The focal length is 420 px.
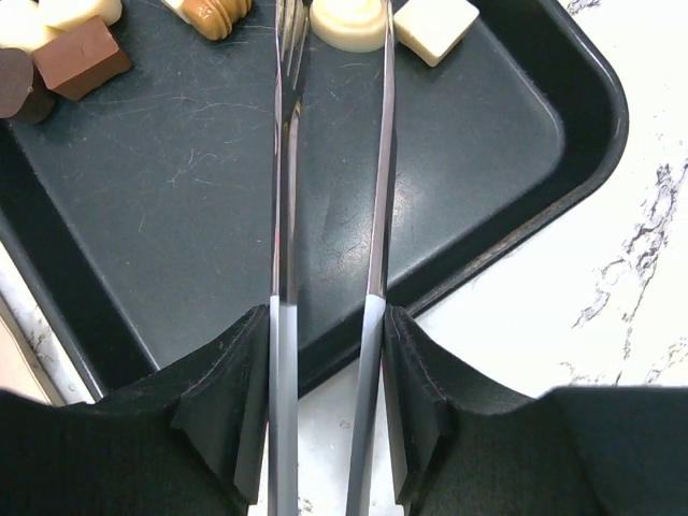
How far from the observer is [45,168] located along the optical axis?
0.198 meters

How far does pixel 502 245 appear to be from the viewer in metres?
0.159

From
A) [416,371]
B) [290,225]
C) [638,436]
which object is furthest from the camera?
[290,225]

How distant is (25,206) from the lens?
18.4 cm

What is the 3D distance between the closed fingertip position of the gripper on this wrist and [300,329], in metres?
0.037

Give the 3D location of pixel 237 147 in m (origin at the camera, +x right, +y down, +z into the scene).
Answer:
(-0.051, -0.053, 0.194)

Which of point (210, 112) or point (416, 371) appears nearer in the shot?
point (416, 371)

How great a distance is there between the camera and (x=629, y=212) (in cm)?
18.3

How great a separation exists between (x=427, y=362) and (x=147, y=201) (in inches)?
6.24

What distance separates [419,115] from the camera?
0.190m

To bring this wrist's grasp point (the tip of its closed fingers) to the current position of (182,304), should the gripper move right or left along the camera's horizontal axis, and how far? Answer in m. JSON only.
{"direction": "left", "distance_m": 0.067}

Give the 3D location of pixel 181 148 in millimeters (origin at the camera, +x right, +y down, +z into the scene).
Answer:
(-78, -53, 196)

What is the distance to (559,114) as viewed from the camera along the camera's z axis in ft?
0.607

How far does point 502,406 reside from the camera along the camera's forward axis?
0.129 feet

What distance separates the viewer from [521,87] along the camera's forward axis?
0.620ft

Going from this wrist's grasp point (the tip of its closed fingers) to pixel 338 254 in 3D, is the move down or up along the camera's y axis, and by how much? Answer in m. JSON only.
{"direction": "up", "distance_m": 0.023}

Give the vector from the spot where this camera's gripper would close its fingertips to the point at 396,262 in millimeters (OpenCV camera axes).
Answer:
(28, -19, 34)

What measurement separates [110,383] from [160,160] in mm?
100

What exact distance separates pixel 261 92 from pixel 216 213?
6.0cm

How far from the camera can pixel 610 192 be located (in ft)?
0.603

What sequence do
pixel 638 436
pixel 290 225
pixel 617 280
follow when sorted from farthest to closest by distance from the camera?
pixel 617 280
pixel 290 225
pixel 638 436

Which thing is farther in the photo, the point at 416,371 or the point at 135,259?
the point at 135,259

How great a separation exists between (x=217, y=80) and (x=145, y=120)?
0.039 meters

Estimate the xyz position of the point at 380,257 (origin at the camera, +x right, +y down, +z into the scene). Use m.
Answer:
(0.011, -0.002, 0.139)

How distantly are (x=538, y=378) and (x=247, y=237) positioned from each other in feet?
0.460

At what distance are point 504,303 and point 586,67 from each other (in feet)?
0.333
